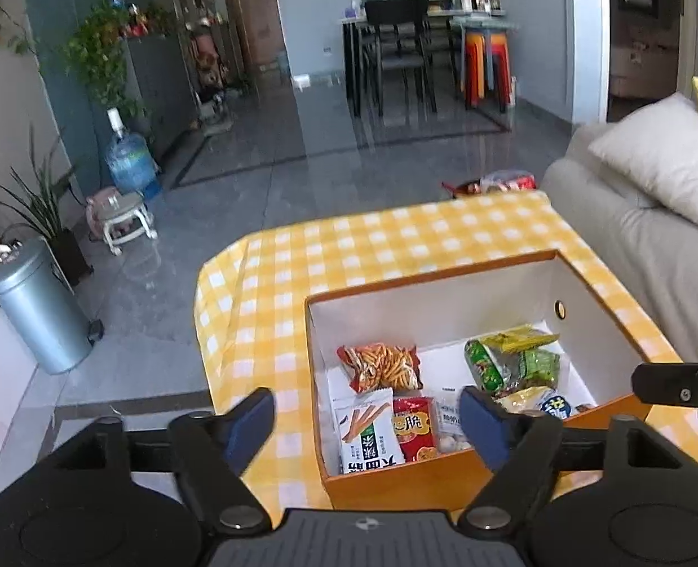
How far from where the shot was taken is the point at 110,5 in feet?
6.491

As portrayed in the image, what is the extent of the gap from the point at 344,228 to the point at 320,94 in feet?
11.239

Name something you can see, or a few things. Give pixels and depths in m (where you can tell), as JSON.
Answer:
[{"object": "orange chip bag", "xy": [379, 365], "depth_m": 0.431}, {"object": "red pack", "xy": [414, 426], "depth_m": 0.392}, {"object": "breadstick pack", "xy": [367, 432], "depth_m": 0.383}, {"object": "water bottle", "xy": [129, 163]}, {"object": "cushion", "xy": [676, 165], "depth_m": 0.630}, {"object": "yellow checked tablecloth", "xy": [394, 239], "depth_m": 0.715}]

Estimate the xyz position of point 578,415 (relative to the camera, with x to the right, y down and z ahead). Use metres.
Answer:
(0.172, 0.099, 0.272)

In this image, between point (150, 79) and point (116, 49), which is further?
point (150, 79)

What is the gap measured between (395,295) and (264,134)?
273.8 centimetres

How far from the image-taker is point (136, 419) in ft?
3.217

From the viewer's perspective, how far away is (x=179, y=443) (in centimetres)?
8.2

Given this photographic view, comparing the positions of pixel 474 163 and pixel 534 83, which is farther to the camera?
pixel 534 83

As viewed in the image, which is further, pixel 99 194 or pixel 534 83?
pixel 534 83

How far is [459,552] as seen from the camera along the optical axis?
0.165 feet

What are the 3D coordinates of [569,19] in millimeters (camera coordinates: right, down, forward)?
(1213, -1501, 1784)

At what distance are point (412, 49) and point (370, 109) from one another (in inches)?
25.28

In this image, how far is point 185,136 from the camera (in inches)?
131.13

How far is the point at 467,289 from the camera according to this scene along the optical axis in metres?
0.457

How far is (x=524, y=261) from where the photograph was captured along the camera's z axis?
0.444m

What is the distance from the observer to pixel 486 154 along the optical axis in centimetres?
206.1

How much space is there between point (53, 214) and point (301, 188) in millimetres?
1169
